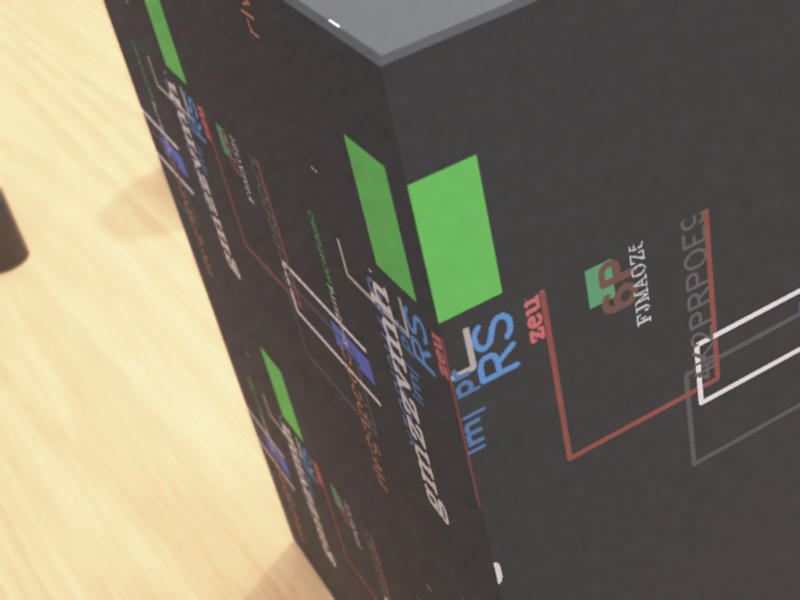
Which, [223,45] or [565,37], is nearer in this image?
[565,37]

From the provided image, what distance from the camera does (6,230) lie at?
1.752 ft

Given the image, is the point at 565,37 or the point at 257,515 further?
the point at 257,515

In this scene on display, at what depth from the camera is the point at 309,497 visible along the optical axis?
12.71 inches

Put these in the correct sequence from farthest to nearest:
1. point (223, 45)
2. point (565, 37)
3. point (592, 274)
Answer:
1. point (223, 45)
2. point (592, 274)
3. point (565, 37)

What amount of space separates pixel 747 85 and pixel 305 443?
0.496 feet

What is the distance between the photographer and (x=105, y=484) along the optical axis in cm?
42.0

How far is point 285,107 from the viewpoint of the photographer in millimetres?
190

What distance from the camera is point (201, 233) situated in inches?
11.77

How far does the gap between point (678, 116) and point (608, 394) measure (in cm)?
4.3

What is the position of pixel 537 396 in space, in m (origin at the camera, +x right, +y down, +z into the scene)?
(0.019, 0.014, 0.183)

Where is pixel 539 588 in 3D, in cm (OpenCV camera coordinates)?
(2.2, 4.5, 20.3)

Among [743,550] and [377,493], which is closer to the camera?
[743,550]

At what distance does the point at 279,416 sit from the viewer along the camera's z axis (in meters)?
0.311

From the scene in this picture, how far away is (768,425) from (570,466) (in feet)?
0.129

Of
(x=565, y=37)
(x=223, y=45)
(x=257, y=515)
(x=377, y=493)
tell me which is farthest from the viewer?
(x=257, y=515)

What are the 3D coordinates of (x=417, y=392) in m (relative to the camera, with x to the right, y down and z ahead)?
(0.003, 0.014, 0.192)

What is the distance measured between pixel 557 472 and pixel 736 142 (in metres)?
0.054

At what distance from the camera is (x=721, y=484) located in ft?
0.698

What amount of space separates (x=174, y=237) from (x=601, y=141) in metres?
0.388

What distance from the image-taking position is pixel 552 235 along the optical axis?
171 mm

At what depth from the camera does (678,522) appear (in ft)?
0.695
